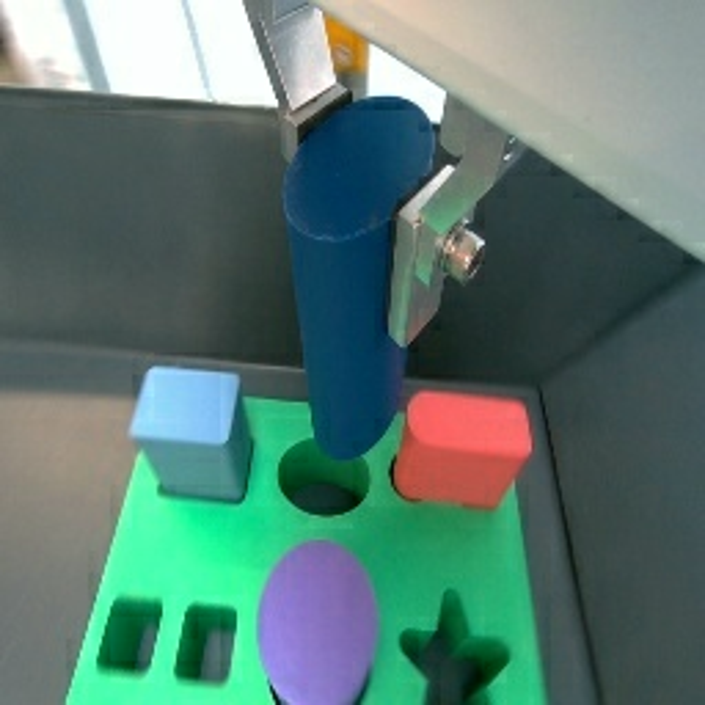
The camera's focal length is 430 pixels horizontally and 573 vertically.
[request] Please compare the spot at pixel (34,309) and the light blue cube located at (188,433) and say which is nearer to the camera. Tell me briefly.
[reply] Closer: the light blue cube located at (188,433)
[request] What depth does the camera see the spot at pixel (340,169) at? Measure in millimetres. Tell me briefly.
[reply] About 122 millimeters from the camera.
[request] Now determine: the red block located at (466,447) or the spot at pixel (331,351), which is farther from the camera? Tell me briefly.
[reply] The red block located at (466,447) is farther.
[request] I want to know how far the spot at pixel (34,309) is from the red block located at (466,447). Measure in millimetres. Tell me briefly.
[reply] Just about 338 millimeters.
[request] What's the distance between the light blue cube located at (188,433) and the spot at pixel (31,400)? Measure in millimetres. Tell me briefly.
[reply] Straight line: 204 millimeters.
